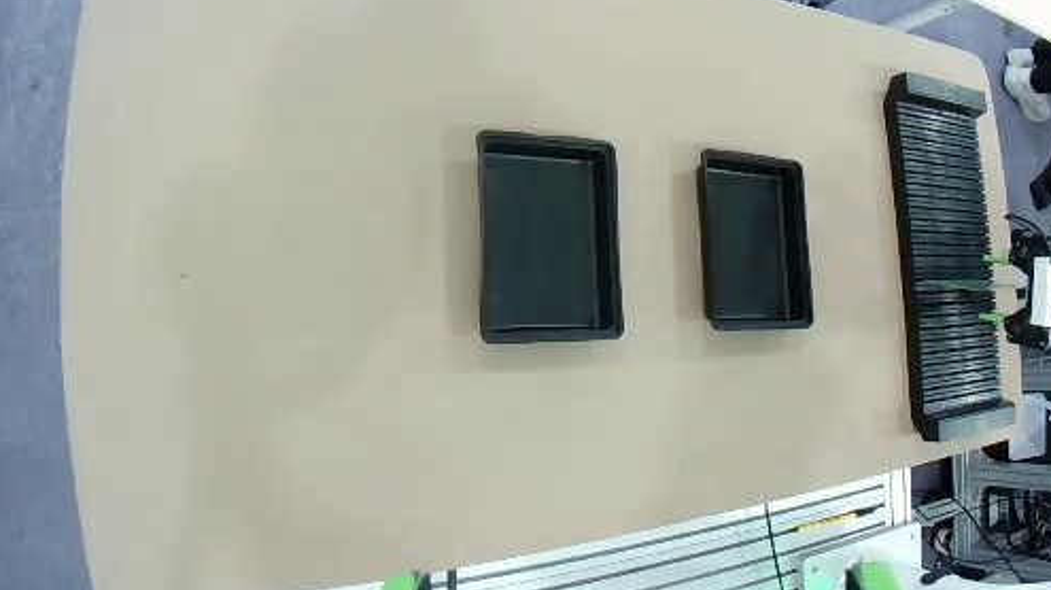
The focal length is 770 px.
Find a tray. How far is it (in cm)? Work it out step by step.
Location: (546, 189)
Endpoints: (483, 237), (617, 236)
Apparent span = sqrt((617 - 483)^2 + (237 - 236)^2) = 134 px
Actual span ≈ 12.8 cm
Distance = focal length * actual span / apparent span = 770 * 12.8 / 134 = 73.6 cm
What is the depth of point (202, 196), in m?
0.560
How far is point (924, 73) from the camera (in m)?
0.994
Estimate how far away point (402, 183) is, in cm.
64.8
